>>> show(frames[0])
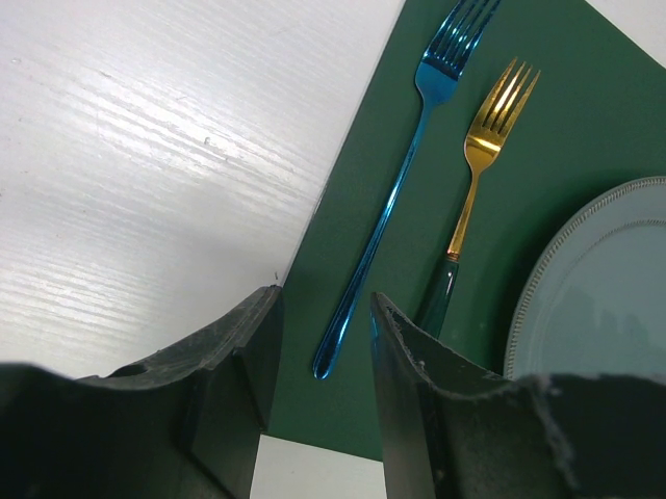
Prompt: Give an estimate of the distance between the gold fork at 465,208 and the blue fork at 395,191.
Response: approximately 44mm

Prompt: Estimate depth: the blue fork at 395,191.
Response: approximately 212mm

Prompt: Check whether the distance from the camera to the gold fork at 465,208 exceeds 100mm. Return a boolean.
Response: true

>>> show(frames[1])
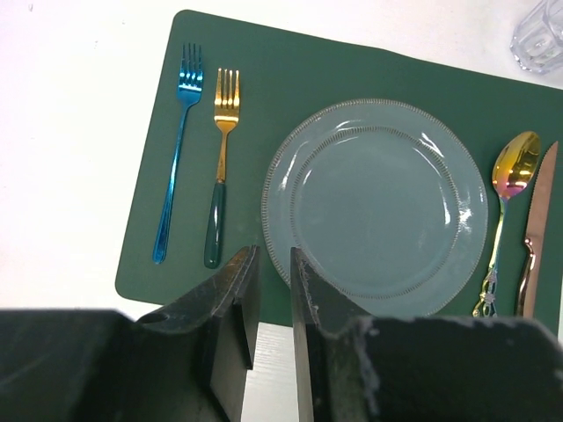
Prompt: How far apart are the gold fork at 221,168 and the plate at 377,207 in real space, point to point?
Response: approximately 160mm

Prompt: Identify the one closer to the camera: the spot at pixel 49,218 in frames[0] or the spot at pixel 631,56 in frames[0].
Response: the spot at pixel 49,218 in frames[0]

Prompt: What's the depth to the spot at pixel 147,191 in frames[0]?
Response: approximately 182mm

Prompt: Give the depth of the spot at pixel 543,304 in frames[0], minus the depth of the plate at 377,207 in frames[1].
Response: -104mm

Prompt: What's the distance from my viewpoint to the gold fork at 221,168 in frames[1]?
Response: approximately 337mm

